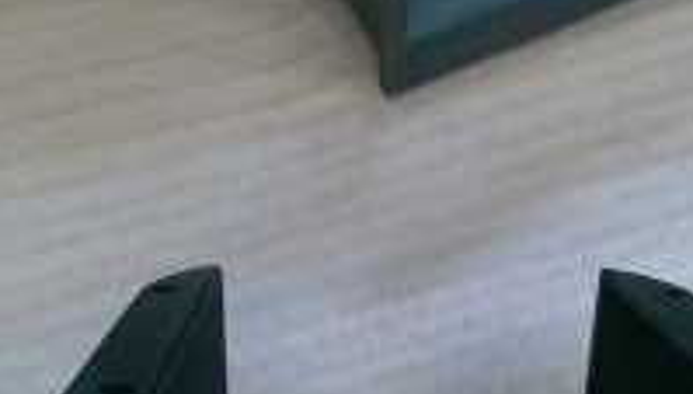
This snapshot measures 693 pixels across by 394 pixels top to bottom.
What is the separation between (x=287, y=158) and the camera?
142 mm

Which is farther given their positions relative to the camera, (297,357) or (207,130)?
(207,130)

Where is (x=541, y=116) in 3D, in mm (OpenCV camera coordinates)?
(37, -15, 148)

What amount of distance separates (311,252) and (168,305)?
0.160 feet

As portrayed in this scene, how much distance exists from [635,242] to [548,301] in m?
0.02

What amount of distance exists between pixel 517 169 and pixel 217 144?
56 millimetres

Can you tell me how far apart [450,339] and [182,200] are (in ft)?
0.18

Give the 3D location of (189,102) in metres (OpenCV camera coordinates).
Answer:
(-0.030, -0.018, 0.150)

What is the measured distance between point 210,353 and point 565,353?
0.06 meters

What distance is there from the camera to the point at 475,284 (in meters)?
0.13

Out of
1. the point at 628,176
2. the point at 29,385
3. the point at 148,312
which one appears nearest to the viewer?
the point at 148,312

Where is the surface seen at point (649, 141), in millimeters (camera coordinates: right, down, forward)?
(57, -10, 145)

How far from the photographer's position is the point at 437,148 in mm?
144

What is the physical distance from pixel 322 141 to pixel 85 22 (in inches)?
2.28

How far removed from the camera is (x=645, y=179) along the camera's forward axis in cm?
14.1

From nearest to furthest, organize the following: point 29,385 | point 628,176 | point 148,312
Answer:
point 148,312, point 29,385, point 628,176

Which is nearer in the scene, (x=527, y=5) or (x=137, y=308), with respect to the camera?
(x=137, y=308)

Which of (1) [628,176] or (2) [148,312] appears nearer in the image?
(2) [148,312]

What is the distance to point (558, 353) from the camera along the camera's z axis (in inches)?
4.81

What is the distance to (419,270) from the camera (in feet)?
0.43

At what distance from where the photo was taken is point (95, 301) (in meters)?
0.13

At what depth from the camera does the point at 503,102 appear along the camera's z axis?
0.492 feet

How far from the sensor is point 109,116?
0.15 metres
